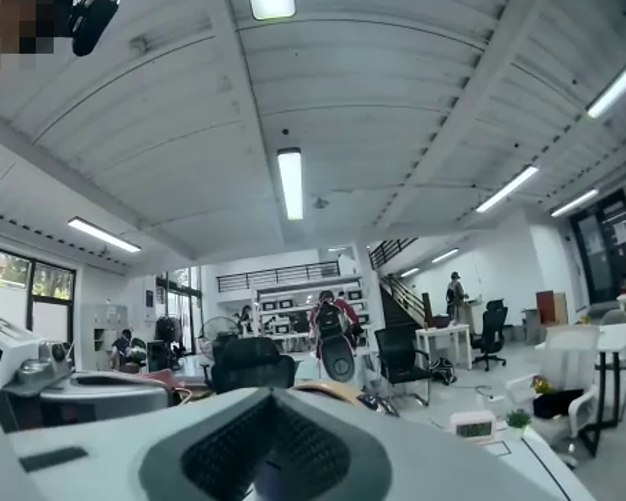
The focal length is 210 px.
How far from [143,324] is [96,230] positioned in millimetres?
2930

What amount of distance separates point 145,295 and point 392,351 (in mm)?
5041

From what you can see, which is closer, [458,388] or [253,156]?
[253,156]

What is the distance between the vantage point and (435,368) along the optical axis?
9.031 ft

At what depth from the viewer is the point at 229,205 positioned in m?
2.726

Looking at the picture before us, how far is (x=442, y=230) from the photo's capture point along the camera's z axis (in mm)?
4279

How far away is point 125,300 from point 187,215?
2757 mm

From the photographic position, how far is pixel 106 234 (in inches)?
75.00

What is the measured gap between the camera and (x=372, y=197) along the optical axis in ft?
10.630

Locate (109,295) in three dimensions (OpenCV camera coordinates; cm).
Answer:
(-411.2, 74.5, 295.6)

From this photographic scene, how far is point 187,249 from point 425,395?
453.9 cm

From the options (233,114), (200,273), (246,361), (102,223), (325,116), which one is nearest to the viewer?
(246,361)

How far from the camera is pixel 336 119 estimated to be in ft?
6.021

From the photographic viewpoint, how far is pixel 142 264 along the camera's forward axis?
3525 mm

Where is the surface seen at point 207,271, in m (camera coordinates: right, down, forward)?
(-2.495, 0.451, 4.501)

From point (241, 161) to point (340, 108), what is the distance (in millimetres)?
1086

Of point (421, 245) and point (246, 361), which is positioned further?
point (421, 245)

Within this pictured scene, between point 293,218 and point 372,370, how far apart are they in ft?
9.303

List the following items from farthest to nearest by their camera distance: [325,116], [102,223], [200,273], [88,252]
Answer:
[200,273]
[88,252]
[102,223]
[325,116]

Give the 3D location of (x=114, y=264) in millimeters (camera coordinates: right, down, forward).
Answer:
(-4134, 126, 3219)

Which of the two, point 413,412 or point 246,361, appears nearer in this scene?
point 246,361

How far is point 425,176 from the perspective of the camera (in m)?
2.527

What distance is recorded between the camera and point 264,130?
1790mm
